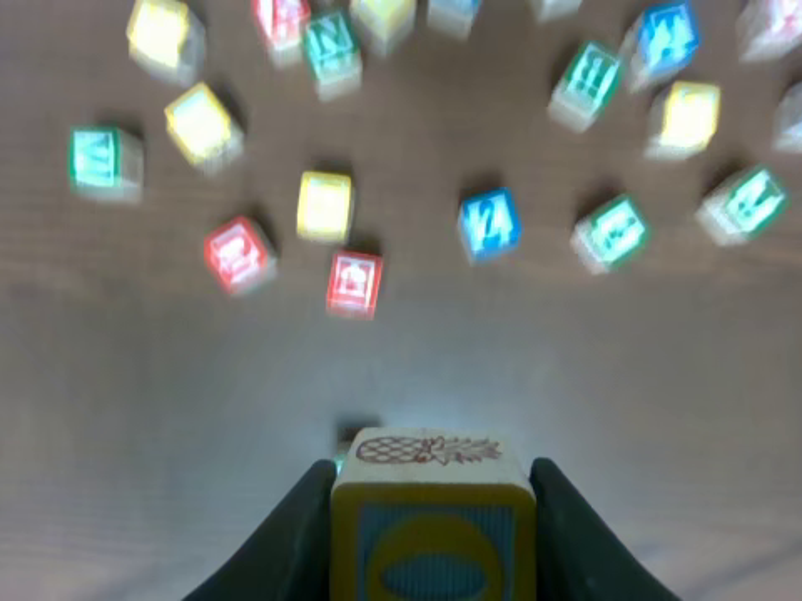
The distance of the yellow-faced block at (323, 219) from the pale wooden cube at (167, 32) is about 6 inches.
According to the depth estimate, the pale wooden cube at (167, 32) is 12 inches from the camera.
